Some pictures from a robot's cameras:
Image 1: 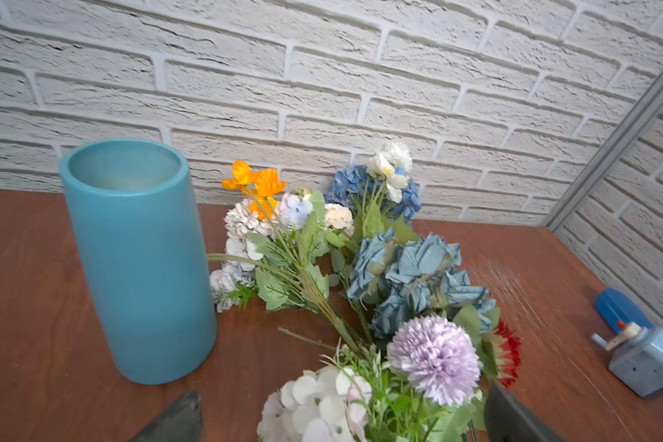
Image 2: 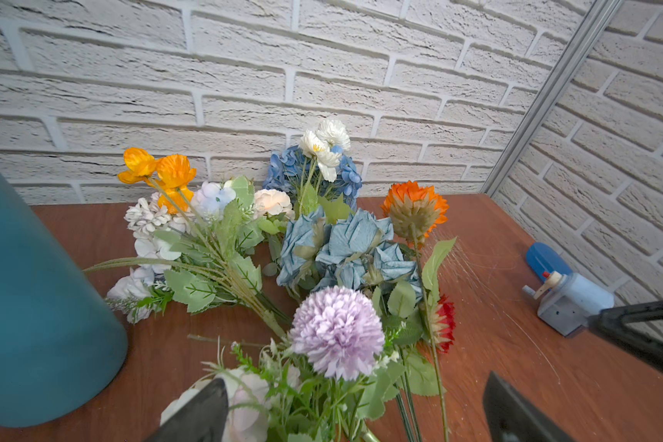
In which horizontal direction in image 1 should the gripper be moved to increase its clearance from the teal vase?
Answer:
Right
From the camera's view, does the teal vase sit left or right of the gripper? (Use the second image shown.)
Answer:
Left
